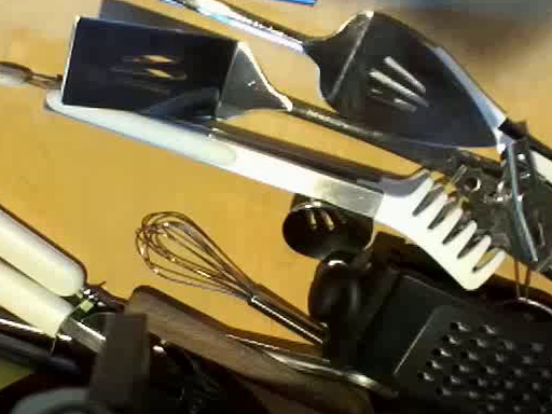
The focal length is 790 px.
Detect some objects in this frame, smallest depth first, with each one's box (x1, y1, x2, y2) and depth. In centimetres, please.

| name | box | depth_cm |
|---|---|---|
| metal turner spatula | [61, 17, 442, 161] | 47.0 |
| small metal whisk | [136, 211, 327, 345] | 54.8 |

